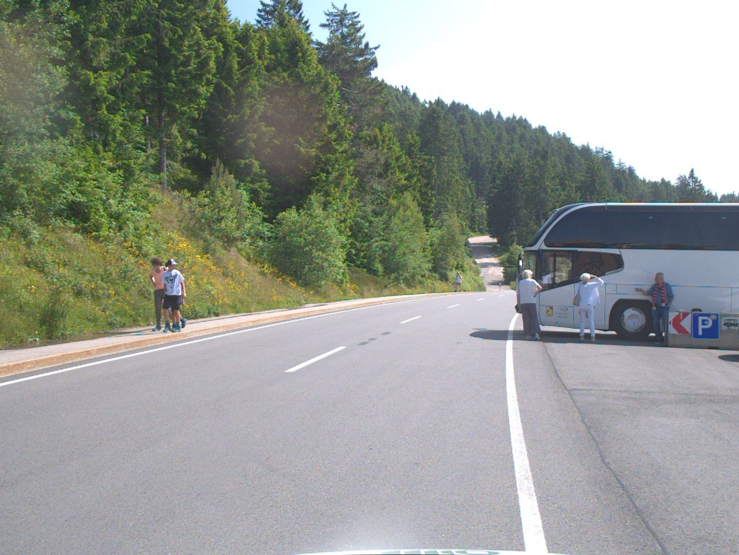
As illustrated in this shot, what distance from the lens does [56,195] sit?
21.5m

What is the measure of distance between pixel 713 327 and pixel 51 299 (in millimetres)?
14964

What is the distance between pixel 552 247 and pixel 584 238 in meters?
0.84

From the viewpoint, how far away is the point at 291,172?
4646 cm

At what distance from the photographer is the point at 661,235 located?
1836 centimetres

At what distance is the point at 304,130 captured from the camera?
154 ft

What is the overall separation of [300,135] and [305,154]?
3.46 m

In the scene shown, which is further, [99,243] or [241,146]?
[241,146]

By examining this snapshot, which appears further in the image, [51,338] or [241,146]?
[241,146]

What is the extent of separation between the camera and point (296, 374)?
11.2m

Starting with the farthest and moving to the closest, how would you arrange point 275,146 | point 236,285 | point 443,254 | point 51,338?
point 443,254 > point 275,146 > point 236,285 > point 51,338

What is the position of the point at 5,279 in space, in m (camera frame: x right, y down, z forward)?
(-8.04, 0.04, 16.85)

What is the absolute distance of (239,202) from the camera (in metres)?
36.0

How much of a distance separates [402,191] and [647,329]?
58531 mm

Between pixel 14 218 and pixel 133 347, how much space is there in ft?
24.0

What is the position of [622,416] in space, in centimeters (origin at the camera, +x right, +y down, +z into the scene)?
(284, 148, 827)

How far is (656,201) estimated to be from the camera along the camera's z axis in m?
18.9

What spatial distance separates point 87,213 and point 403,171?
5438cm

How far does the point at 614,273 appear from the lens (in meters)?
18.9

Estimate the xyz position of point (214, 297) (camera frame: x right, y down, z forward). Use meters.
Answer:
(-5.20, 0.63, 25.28)

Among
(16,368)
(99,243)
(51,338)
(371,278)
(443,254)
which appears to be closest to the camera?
(16,368)

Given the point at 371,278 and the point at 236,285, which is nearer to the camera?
the point at 236,285

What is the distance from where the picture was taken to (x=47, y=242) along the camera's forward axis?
20137mm
